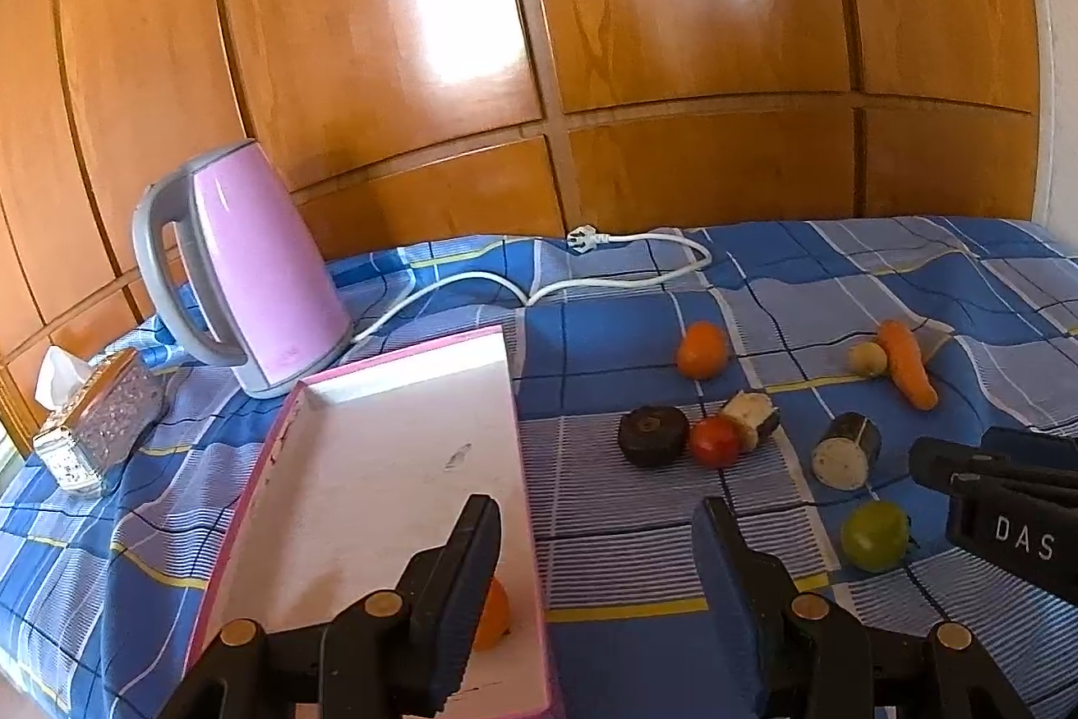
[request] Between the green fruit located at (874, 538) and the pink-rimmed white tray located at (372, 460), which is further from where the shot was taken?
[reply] The pink-rimmed white tray is the farther one.
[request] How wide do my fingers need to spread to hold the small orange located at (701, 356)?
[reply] That'd be about 35 mm.
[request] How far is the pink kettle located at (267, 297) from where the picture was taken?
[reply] That's 383 mm.
